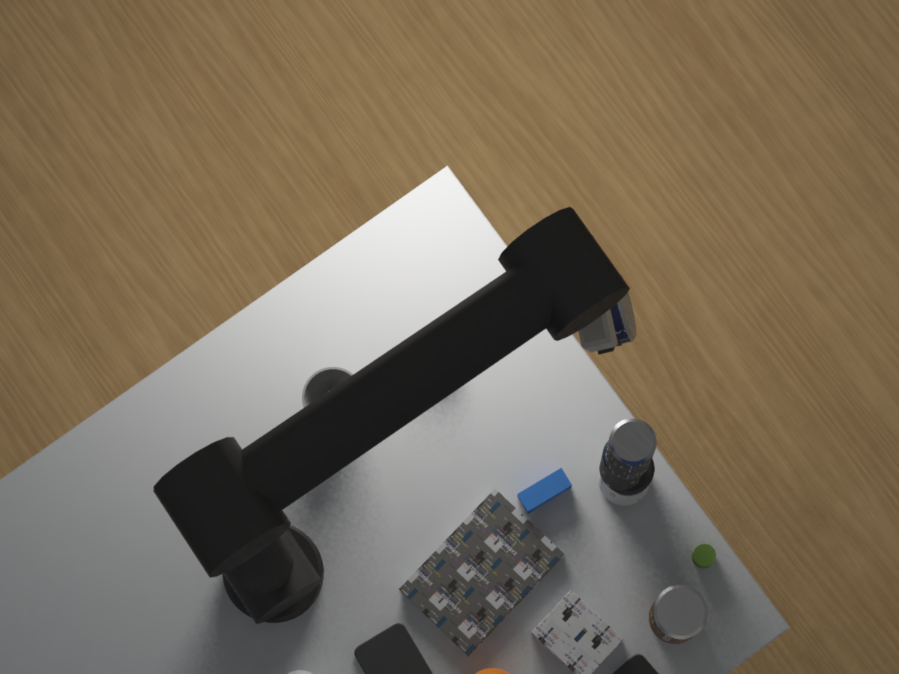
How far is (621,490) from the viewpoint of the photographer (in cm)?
273.1

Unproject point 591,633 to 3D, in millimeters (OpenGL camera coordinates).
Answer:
(178, -373, -2801)

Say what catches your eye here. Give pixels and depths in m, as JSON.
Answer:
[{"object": "box", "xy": [577, 635], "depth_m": 2.801}, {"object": "can", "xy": [630, 448], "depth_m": 2.479}]

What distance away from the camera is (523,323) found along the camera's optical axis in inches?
90.27

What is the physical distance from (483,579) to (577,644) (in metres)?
0.14

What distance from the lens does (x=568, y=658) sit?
2.80 metres

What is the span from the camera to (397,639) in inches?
111.34

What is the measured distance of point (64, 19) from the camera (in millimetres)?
3827

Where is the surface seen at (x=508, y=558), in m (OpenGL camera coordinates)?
(0.075, -0.281, -2.831)

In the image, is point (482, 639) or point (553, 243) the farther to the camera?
point (482, 639)

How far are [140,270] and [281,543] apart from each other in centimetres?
130.8

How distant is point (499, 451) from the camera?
113.25 inches

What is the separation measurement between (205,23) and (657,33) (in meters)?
0.77

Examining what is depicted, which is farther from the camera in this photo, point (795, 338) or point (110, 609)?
point (795, 338)

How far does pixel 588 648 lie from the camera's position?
9.179 feet

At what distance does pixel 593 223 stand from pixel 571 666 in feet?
3.65

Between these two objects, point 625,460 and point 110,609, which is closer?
point 625,460

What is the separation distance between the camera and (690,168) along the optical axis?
12.265 feet
